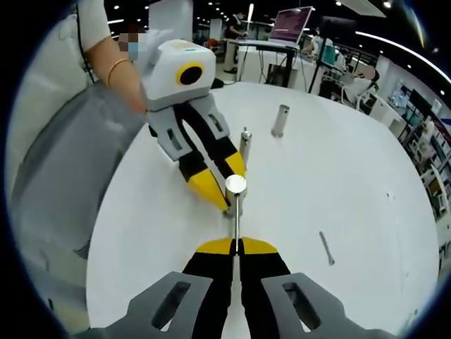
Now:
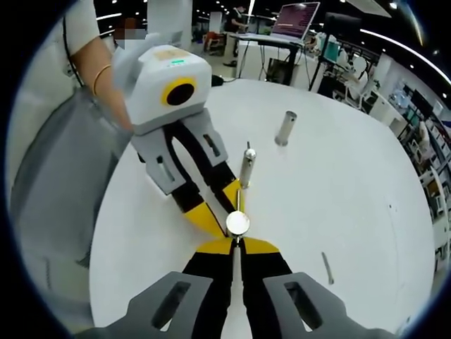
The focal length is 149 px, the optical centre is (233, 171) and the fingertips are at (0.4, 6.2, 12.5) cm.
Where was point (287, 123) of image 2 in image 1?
[281, 115]
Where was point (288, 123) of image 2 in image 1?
[282, 115]
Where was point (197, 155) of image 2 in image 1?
[202, 132]
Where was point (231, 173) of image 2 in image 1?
[233, 146]
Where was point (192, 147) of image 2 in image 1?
[197, 125]
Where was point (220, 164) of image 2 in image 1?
[223, 138]
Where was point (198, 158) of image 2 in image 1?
[203, 135]
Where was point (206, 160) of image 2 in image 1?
[211, 134]
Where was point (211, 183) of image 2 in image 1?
[215, 157]
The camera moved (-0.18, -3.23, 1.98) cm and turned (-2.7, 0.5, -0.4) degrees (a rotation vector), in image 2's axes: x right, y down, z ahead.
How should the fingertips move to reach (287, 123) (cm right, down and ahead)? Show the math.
Same point in image 1: (281, 115)
Lens distortion: small
Corrected for the turn = (281, 115) rotated by (2.7, -0.5, 0.4) degrees = (281, 107)
Shift in y = 107 - 123 = -16 px
Pixels from centre = 107 - 171 = -64 px
Depth = (focal length * move down - pixels from centre * move ahead) / shift = (149 * (-3.23) - (-64) * 1.98) / (-16) = (-481.27 - (-126.72)) / (-16) = -354.55 / (-16) = 22.2 cm
Right of the camera ~ 8.6 cm
Down from the camera ~ -7.8 cm
Offset = (right, down, depth) - fingertips = (8.6, -7.8, 22.2) - (0.4, 6.2, 12.5) = (8.2, -14.0, 9.7) cm
If I closed now, would that point be between the fingertips? no
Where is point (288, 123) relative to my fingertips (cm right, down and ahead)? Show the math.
Same point in image 1: (282, 115)
Lens distortion: small
Corrected for the turn = (282, 115) rotated by (2.7, -0.5, 0.4) degrees = (282, 107)
Shift in y = 107 - 123 = -16 px
Pixels from centre = 107 - 171 = -64 px
Depth = (focal length * move down - pixels from centre * move ahead) / shift = (149 * (-3.23) - (-64) * 1.98) / (-16) = (-481.27 - (-126.72)) / (-16) = -354.55 / (-16) = 22.2 cm
Right of the camera ~ 8.9 cm
Down from the camera ~ -7.7 cm
Offset = (right, down, depth) - fingertips = (8.9, -7.7, 22.2) - (0.4, 6.2, 12.5) = (8.5, -13.9, 9.7) cm
If I closed now, would that point be between the fingertips? no
